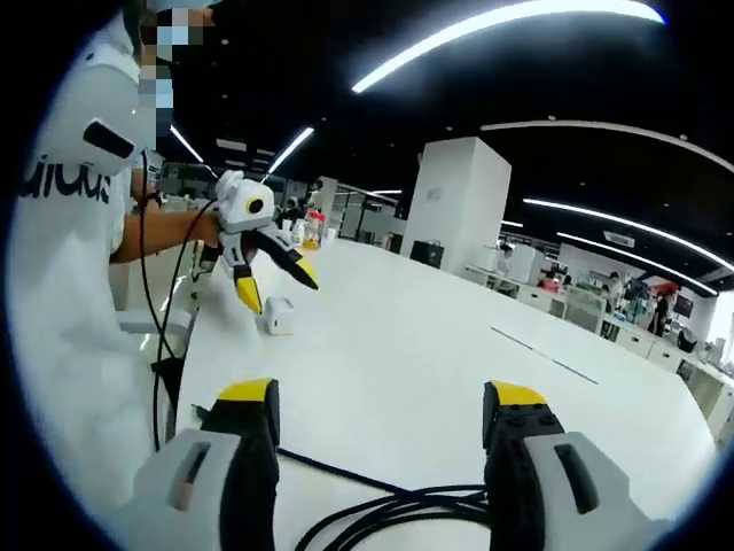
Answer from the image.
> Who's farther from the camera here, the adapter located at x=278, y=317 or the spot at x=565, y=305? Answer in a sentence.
Between the adapter located at x=278, y=317 and the spot at x=565, y=305, the more distant from the lens is the spot at x=565, y=305.
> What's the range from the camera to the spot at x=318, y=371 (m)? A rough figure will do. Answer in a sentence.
The spot at x=318, y=371 sits 0.24 m from the camera.
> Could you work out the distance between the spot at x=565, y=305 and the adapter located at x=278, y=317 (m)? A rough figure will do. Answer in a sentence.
The distance separating the spot at x=565, y=305 and the adapter located at x=278, y=317 is roughly 2.32 m.
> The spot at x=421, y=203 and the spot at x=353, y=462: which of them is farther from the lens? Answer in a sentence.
Between the spot at x=421, y=203 and the spot at x=353, y=462, the one lying at greater depth is the spot at x=421, y=203.
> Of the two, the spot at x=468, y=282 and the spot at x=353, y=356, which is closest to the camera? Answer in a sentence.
Between the spot at x=468, y=282 and the spot at x=353, y=356, the one that comes first in depth is the spot at x=353, y=356.
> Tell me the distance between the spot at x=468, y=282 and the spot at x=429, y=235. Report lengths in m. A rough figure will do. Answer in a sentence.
The spot at x=468, y=282 and the spot at x=429, y=235 sit about 2.34 m from each other.
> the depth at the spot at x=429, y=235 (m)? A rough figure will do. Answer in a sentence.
The spot at x=429, y=235 appears at a camera distance of 3.47 m.
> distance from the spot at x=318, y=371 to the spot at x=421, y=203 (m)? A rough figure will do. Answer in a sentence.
The direct distance between the spot at x=318, y=371 and the spot at x=421, y=203 works out to 3.71 m.
